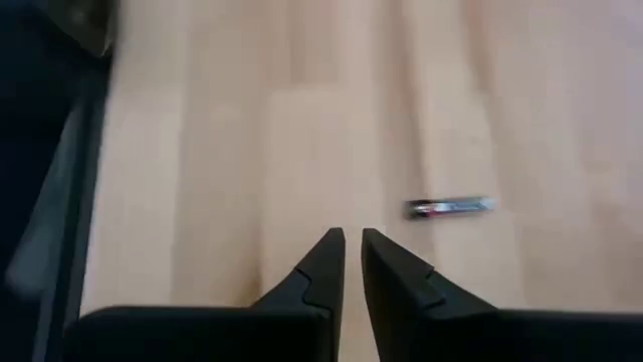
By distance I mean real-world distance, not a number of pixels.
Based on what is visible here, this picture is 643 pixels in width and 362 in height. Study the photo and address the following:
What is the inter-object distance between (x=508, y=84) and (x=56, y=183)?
26.4 centimetres

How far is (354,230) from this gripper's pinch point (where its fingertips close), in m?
0.06

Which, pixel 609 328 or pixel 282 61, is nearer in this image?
pixel 609 328

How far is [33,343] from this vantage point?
0.509 feet

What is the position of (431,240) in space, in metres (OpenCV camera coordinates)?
(0.057, 0.031, 0.173)

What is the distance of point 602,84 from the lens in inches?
7.79

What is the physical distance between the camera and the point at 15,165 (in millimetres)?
174

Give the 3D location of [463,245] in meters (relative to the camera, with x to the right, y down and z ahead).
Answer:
(0.074, 0.034, 0.173)

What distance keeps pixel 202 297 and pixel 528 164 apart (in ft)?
0.63

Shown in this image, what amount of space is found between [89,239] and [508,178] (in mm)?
229

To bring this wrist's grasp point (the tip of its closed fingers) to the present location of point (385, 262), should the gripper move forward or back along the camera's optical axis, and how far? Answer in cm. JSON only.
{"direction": "back", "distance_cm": 3.1}

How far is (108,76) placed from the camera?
0.618ft

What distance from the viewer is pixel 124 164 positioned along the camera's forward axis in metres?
0.18

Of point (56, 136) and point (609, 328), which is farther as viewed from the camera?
point (56, 136)

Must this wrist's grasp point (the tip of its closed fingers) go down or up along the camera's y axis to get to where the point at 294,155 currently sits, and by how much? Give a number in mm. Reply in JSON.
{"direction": "up", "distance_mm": 34}

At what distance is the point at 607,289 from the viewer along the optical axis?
0.558 feet

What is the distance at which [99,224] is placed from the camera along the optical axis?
169mm

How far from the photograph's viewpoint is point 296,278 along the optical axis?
70mm

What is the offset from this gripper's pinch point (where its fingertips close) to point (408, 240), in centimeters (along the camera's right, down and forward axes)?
(3.4, 1.2, 6.3)

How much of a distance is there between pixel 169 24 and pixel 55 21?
2.23 inches

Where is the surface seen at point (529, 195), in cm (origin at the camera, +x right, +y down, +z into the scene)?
(11.5, 0.7, 18.0)

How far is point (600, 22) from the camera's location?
0.21 meters

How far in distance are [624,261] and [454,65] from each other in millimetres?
143

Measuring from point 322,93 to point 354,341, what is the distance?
0.444ft
